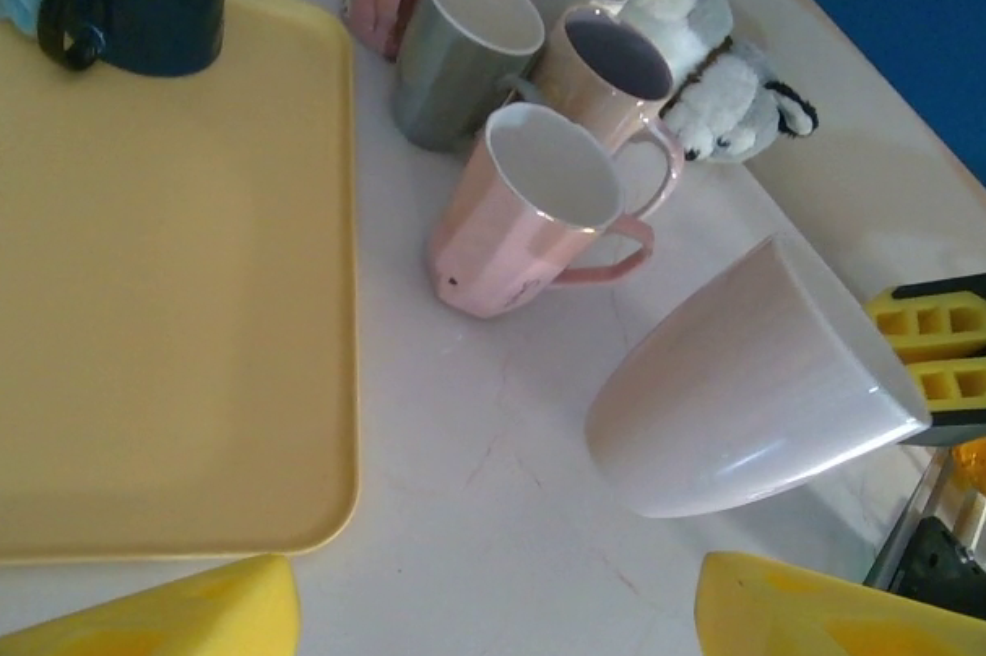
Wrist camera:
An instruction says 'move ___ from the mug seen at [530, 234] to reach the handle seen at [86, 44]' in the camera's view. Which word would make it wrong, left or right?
right
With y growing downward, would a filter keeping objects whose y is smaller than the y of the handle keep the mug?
no
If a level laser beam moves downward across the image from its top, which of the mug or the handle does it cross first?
the handle
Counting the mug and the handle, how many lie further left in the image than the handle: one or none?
none
